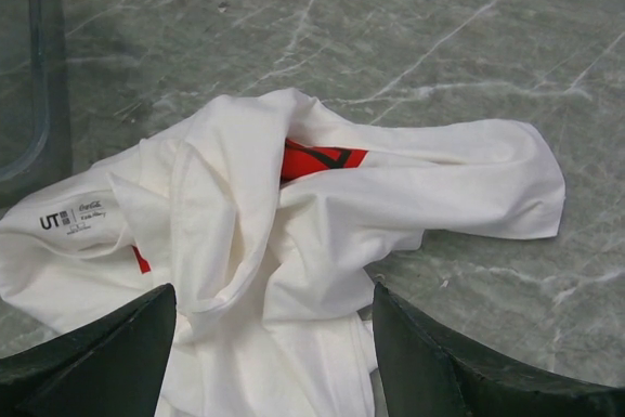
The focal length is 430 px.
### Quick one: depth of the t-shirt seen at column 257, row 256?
~0.301 m.

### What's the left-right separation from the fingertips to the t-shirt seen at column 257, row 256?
Left 0.016 m.

